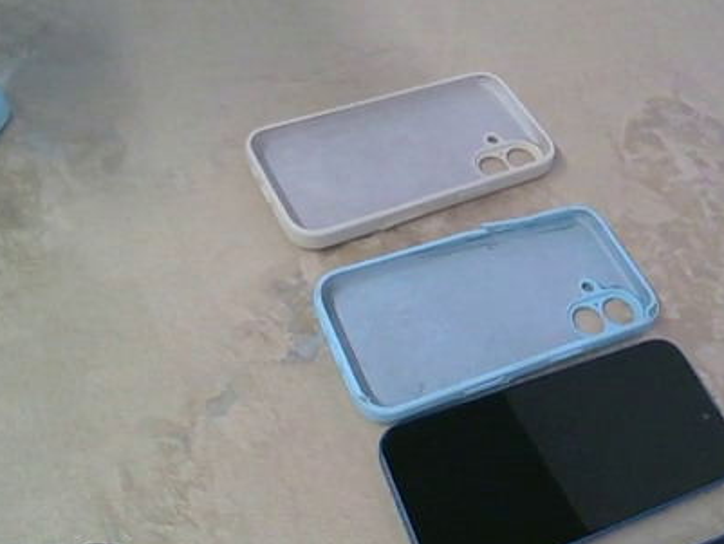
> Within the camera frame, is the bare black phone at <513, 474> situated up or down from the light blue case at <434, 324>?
down
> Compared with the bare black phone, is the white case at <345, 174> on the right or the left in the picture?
left
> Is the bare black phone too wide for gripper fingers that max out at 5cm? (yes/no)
yes
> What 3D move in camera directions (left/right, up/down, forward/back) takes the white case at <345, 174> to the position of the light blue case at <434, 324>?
right 4.6cm; down 7.7cm; back 4.0cm
